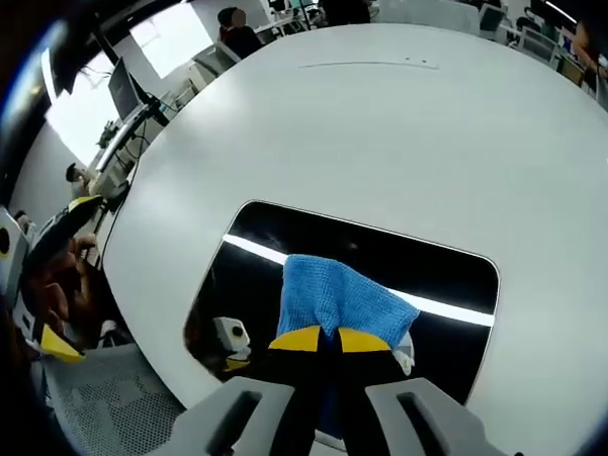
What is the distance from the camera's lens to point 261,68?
1.584 ft

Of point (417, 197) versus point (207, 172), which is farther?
point (207, 172)

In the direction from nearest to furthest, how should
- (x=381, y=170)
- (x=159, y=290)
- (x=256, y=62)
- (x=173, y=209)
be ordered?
(x=381, y=170) → (x=159, y=290) → (x=173, y=209) → (x=256, y=62)

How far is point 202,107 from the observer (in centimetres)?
46.5

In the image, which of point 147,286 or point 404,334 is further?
point 147,286

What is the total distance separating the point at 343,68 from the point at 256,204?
0.334 metres

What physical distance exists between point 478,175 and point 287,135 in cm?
21.8

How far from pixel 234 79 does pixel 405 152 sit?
1.995 ft

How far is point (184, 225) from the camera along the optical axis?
0.234m

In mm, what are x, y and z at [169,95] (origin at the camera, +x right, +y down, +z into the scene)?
(-2731, -2645, 3005)

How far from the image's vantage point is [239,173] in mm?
241

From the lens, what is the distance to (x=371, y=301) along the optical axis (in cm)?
11.1

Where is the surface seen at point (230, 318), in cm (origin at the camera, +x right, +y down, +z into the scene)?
(-6.1, 7.4, 15.5)

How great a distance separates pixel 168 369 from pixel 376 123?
355 mm

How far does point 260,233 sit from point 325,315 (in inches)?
3.88

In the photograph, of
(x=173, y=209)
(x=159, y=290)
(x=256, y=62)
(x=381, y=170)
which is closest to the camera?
(x=381, y=170)

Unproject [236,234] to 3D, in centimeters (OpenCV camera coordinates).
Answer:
(-6.4, 0.6, 19.3)

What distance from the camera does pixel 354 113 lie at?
0.761 ft

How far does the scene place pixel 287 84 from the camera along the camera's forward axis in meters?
0.343

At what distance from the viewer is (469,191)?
140 mm

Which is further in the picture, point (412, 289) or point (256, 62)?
point (256, 62)

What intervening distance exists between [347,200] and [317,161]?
6.1cm

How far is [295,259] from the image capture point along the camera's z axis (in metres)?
0.138
